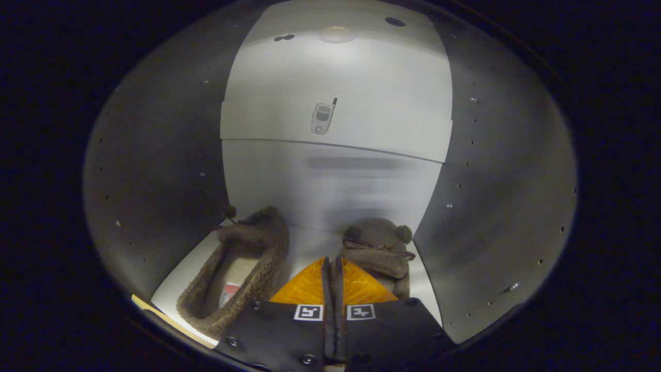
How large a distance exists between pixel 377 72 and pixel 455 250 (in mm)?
271

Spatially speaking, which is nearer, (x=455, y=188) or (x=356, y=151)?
(x=455, y=188)

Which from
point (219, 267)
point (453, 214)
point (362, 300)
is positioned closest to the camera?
point (362, 300)

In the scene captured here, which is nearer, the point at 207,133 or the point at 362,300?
the point at 362,300

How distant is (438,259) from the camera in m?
0.169

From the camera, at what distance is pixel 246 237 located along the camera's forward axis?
0.461ft

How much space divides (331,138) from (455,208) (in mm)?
188

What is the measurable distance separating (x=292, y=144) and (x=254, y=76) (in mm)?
149

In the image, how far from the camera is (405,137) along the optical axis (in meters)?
0.203

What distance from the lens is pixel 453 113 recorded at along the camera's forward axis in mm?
166

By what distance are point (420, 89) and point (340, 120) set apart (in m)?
0.128

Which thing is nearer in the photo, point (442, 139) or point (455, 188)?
point (455, 188)

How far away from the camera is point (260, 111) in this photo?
20.3 centimetres

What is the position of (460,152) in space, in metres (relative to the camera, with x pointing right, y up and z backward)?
(0.153, 0.057, -0.159)

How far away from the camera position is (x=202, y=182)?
0.200m

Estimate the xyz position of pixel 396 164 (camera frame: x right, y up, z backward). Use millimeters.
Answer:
(86, 45, -221)

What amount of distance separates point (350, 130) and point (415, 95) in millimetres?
112

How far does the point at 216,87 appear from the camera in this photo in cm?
15.8

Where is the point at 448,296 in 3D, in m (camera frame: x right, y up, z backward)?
(0.123, -0.129, -0.116)

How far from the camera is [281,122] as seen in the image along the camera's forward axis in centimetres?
21.0

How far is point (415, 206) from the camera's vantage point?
0.244 m

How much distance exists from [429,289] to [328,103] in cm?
30.6

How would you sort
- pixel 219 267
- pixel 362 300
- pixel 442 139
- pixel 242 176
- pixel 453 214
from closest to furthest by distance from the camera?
1. pixel 362 300
2. pixel 219 267
3. pixel 453 214
4. pixel 442 139
5. pixel 242 176
